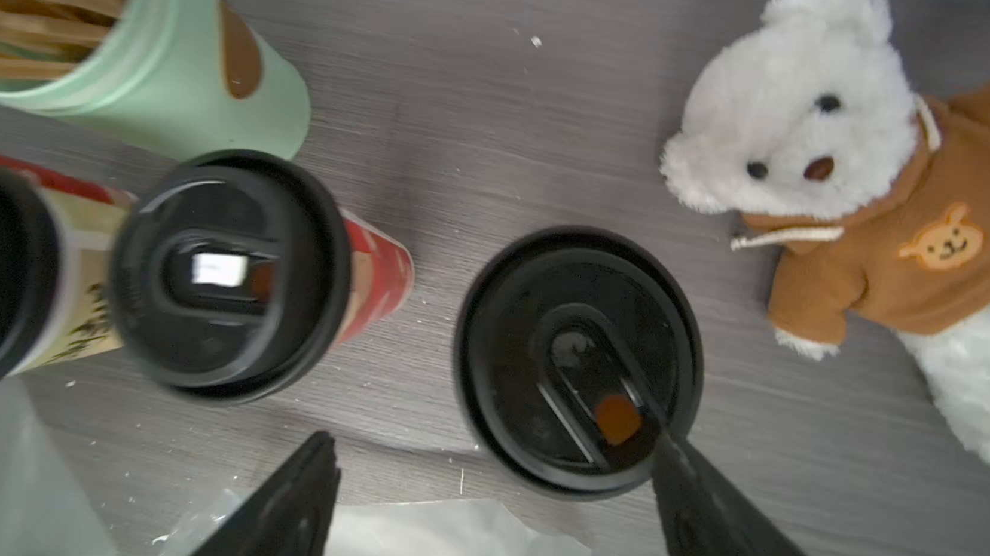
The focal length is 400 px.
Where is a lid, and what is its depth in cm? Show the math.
Position in the image: (577, 333)
Edge pixels: (498, 456), (658, 263)
Span in pixels = √((658 − 498)² + (456 − 263)²) = 251 px
Actual span ≈ 8.0 cm
Distance from the camera = focal length × actual span / span in pixels = 400 × 8.0 / 251 = 12.7 cm
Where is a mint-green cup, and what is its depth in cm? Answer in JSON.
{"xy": [171, 89], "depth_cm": 21.4}
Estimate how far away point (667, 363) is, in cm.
13.1
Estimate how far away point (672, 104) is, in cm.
32.9
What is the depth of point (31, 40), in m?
0.159
